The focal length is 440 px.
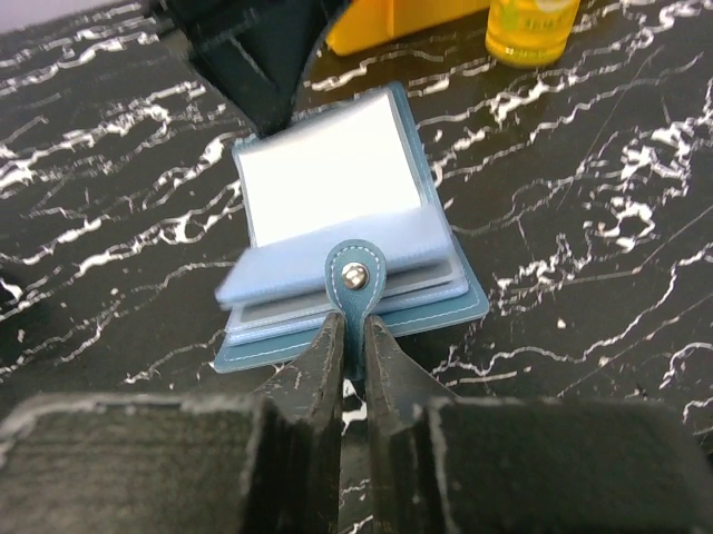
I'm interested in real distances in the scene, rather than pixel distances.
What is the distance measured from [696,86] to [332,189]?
0.321 m

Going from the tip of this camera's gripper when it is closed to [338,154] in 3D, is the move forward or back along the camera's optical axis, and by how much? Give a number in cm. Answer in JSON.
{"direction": "forward", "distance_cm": 7.5}

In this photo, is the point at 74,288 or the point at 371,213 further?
the point at 74,288

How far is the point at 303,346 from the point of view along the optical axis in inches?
4.39

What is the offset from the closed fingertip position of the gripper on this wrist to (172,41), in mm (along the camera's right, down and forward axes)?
(-65, -101, 3)

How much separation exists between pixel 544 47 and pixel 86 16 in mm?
479

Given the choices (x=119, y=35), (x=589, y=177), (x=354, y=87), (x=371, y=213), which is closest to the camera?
(x=371, y=213)

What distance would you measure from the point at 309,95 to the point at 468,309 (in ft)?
0.903

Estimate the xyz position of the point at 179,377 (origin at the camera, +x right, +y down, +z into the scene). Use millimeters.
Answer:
(-95, 56, 228)

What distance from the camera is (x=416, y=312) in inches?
6.28

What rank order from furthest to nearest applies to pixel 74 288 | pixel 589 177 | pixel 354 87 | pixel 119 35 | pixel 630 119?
pixel 119 35 → pixel 354 87 → pixel 630 119 → pixel 589 177 → pixel 74 288

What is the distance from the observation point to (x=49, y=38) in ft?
1.483

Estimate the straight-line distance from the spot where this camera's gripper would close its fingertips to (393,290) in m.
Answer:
0.022

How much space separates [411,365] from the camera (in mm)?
99

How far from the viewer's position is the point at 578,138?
1.030ft

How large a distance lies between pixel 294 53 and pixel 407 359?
0.515ft

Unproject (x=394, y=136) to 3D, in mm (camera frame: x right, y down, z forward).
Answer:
(17, -67, 217)

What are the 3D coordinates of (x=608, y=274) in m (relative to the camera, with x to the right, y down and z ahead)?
(0.142, 0.001, 0.247)

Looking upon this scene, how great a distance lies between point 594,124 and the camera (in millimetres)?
322

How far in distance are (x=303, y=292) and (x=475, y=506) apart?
0.126m

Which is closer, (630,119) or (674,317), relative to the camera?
(674,317)

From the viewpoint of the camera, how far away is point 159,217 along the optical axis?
11.59 inches

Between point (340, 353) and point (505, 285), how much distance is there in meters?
0.158

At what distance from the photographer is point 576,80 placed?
13.94 inches

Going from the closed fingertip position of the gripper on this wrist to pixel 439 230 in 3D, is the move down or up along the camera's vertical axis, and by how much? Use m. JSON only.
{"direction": "up", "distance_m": 0.036}

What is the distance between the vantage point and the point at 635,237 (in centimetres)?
26.1

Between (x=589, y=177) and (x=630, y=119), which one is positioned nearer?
(x=589, y=177)
